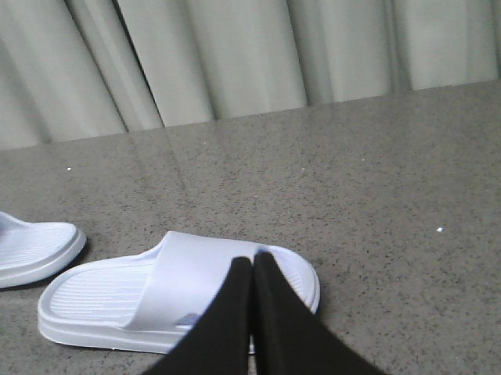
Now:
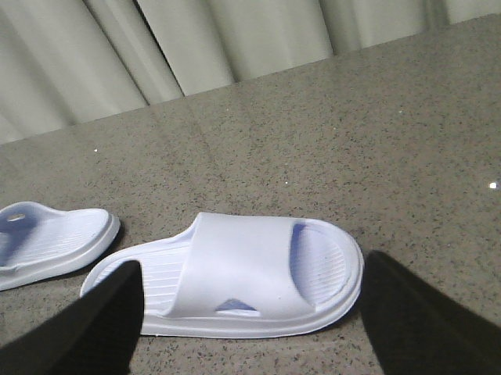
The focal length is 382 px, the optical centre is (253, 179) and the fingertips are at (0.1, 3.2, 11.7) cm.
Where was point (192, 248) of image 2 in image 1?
[156, 266]
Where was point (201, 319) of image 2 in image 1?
[160, 333]
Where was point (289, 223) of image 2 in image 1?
[253, 247]
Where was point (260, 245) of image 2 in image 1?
[223, 265]
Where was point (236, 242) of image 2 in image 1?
[201, 260]
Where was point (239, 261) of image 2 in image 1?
[202, 278]
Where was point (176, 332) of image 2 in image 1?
[133, 346]
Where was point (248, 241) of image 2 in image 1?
[213, 260]
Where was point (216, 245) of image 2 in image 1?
[181, 262]
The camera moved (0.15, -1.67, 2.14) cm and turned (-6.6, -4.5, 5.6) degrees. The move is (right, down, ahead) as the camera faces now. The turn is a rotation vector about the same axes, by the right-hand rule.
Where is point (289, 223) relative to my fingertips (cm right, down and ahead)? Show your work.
Match in image 1: (253, 247)
Lens distortion: small
With the camera's turn undone = (253, 247) rotated by (6.6, 4.5, -5.6) degrees = (287, 201)
Shift in y = 201 - 223 = -22 px
Pixels from centre = 201 - 179 = 22 px
Depth = (focal length × move down - pixels from centre × move ahead) / shift = (382 × (-1.67) - 22 × 2.14) / (-22) = (-637.94 - 47.08) / (-22) = -685.02 / (-22) = 31.1 cm
Right of the camera = (x - centre x) × depth / focal length = (289 - 253) × 31.1 / 382 = 2.9 cm
Down from the camera = (y - centre y) × depth / focal length = (223 - 179) × 31.1 / 382 = 3.6 cm
From the fingertips = (right, down, depth) - fingertips = (2.9, 3.6, 31.1) - (0.1, 3.2, 11.7) = (2.8, 0.4, 19.4) cm
Would closing now pinch that exact spot? no
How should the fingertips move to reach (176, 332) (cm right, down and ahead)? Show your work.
Match in image 1: (133, 346)
Lens distortion: small
With the camera's turn undone = (133, 346) rotated by (6.6, 4.5, -5.6) degrees = (183, 302)
Shift in y = 302 - 332 = -30 px
Pixels from centre = 302 - 179 = 123 px
Depth = (focal length × move down - pixels from centre × move ahead) / shift = (382 × (-1.67) - 123 × 2.14) / (-30) = (-637.94 - 263.22) / (-30) = -901.16 / (-30) = 30.0 cm
Right of the camera = (x - centre x) × depth / focal length = (176 - 253) × 30.0 / 382 = -6.0 cm
Down from the camera = (y - centre y) × depth / focal length = (332 - 179) × 30.0 / 382 = 12.0 cm
From the fingertips = (right, down, depth) - fingertips = (-6.0, 12.0, 30.0) - (0.1, 3.2, 11.7) = (-6.1, 8.8, 18.3) cm
Would closing now pinch that exact spot? no
